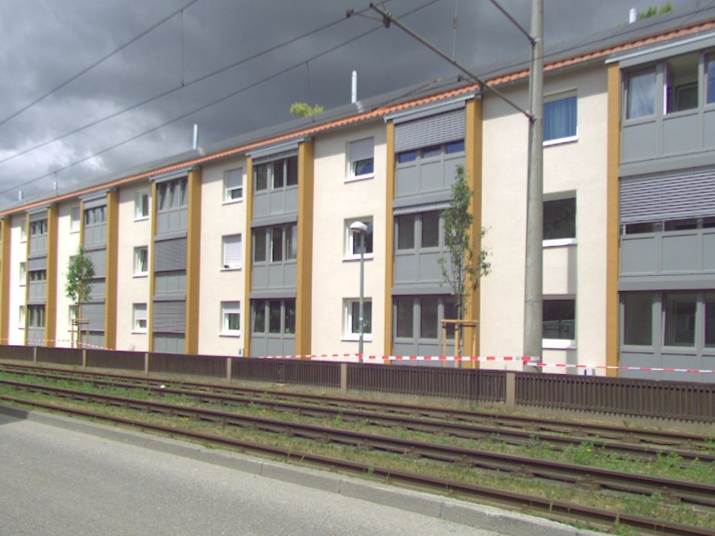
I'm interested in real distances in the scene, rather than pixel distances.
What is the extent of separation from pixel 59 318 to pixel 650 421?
32832 millimetres

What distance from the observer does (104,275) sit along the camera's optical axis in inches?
1213

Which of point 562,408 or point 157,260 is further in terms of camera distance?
point 157,260

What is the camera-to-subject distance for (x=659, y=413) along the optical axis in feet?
31.6

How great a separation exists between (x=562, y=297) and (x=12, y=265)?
116 feet

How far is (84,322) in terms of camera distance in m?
31.8

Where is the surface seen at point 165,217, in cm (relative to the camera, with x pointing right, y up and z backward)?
(-855, 218, -2770)

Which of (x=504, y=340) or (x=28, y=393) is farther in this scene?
(x=504, y=340)

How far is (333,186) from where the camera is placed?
21868 mm

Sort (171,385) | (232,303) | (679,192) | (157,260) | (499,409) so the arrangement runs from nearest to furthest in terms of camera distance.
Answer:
(499,409), (679,192), (171,385), (232,303), (157,260)

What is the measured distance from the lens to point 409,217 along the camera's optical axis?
20.1 m

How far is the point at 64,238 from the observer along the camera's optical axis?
114 ft

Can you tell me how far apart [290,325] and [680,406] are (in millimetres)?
16569

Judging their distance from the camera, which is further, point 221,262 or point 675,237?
point 221,262

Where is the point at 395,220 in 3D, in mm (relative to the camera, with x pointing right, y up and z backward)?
(1172, 1436, -19519)

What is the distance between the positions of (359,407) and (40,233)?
3001cm

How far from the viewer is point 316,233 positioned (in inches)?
873

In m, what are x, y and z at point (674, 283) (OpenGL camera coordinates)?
(7.11, -0.35, -14.21)

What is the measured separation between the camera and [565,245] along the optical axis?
648 inches

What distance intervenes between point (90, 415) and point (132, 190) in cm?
2144

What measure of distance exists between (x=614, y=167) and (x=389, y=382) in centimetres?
756

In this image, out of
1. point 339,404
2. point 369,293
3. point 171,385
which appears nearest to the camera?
point 339,404

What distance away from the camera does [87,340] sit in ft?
104
